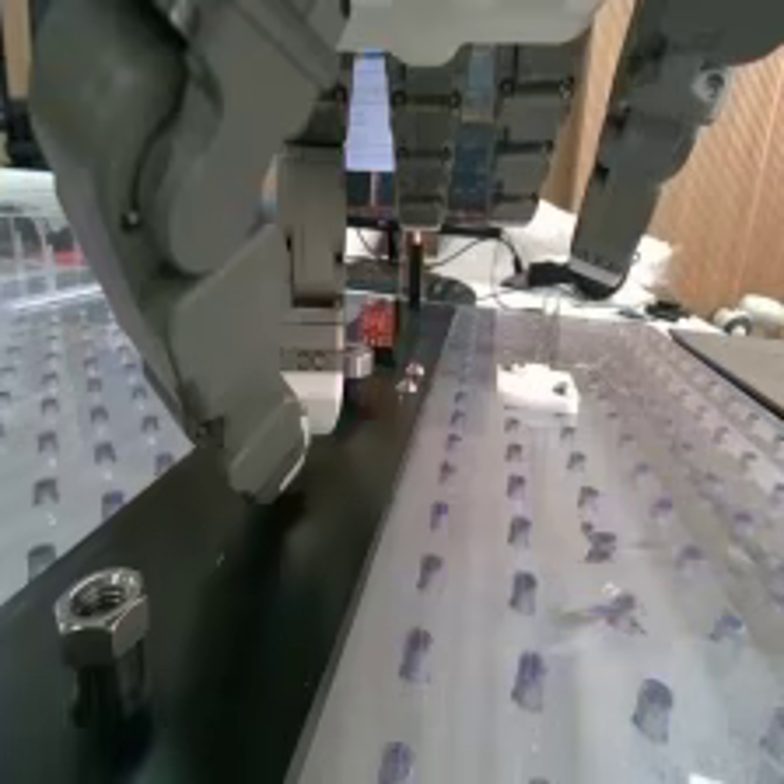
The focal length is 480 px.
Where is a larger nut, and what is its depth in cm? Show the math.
Position in the image: (103, 617)
Edges: (94, 576), (111, 661)
Size in the image = sqrt((111 - 94)**2 + (661 - 576)**2) = 87 px
True size ~ 1.3 cm
Distance from the camera = focal length * true size / size in the image = 480 * 1.3 / 87 = 7.2 cm
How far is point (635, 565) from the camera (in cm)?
13.3
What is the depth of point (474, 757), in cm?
8.4
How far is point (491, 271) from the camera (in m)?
1.19
